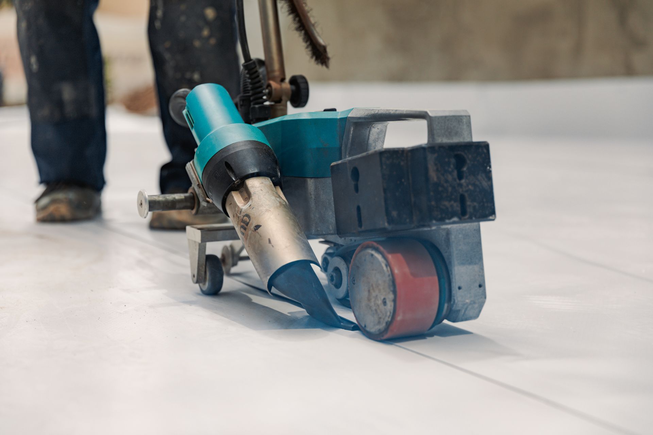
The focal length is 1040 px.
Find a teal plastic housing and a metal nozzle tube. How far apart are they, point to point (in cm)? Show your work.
Teal plastic housing: pixel (306, 141), depth ≈ 114.4 cm
Metal nozzle tube: pixel (267, 227), depth ≈ 107.5 cm
Offset across the image ≈ 10.2 cm
Depth offset = 114.4 − 107.5 = 6.9 cm
Total distance = √(offset across the image² + depth offset²) = √(10.2² + 6.9²) = 12.3 cm
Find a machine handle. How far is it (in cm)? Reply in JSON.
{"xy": [378, 120], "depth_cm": 109.7}
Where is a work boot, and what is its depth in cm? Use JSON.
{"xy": [183, 218], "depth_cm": 173.6}
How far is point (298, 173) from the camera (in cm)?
116.9
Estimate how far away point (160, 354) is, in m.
1.020
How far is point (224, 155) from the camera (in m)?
1.135
